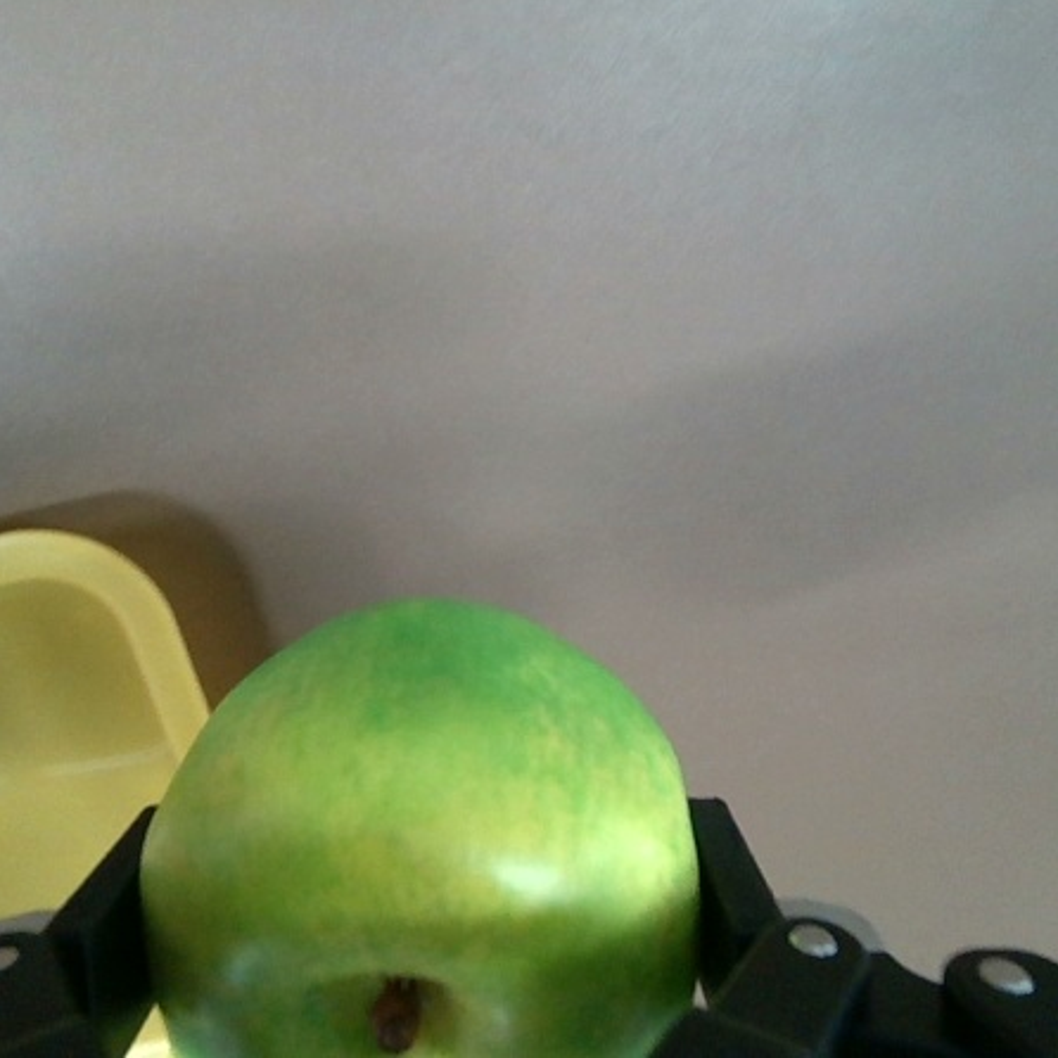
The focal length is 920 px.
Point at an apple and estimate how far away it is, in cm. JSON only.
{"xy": [421, 845], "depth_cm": 10.8}
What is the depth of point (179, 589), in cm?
29.4
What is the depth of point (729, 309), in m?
0.277
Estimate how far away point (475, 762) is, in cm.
11.3
